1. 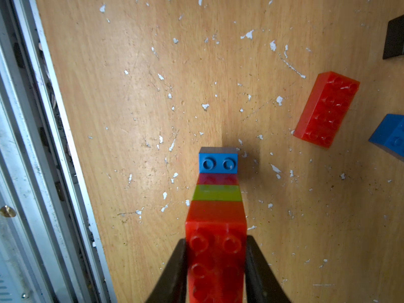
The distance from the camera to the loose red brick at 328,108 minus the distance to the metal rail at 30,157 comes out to -5.3 centimetres.
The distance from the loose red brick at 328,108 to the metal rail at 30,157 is 32.8 centimetres.
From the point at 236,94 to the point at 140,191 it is 15.7 centimetres.
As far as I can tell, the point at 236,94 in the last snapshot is 17.7 centimetres from the camera.
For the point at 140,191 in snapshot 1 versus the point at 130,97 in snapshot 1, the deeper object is the point at 140,191 in snapshot 1.
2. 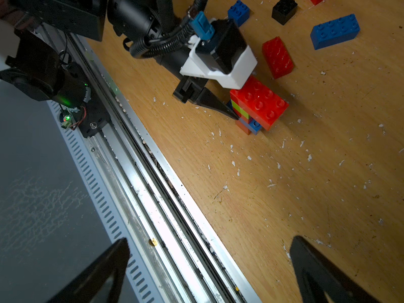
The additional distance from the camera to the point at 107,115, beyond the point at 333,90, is 10.4 centimetres.
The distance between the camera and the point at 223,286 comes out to 28.2 centimetres.
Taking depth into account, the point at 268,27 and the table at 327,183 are 29.1 centimetres apart.
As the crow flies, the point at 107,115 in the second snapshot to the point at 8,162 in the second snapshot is 29.7 centimetres.
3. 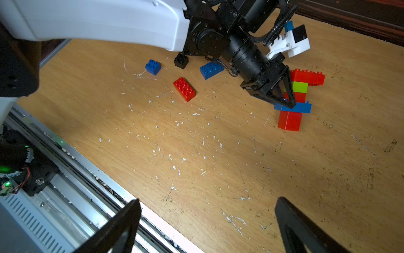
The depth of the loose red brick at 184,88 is 38.5 centimetres.
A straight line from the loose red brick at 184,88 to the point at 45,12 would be 26.3 centimetres long.
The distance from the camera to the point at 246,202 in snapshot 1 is 20.9 centimetres.
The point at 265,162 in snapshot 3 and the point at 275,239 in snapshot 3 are 13.9 centimetres apart.
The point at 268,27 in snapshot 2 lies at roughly 33.2 centimetres from the camera.
